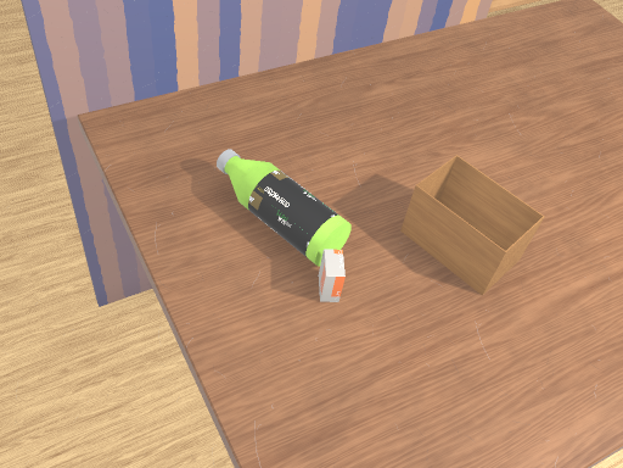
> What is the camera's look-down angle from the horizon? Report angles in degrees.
50
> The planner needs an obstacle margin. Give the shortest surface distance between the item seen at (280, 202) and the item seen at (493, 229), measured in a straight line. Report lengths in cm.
8
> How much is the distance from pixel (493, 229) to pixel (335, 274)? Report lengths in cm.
24
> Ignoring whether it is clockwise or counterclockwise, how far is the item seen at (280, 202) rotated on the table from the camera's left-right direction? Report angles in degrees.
43
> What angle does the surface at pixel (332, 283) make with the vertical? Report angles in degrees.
0
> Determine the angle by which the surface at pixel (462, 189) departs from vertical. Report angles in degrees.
0
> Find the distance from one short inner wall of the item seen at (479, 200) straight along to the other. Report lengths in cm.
13
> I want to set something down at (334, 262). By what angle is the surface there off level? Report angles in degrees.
0
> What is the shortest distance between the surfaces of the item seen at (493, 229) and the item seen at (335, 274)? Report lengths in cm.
12
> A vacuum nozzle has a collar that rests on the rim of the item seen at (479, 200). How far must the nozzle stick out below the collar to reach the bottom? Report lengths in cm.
8
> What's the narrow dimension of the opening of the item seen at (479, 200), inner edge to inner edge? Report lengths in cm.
8
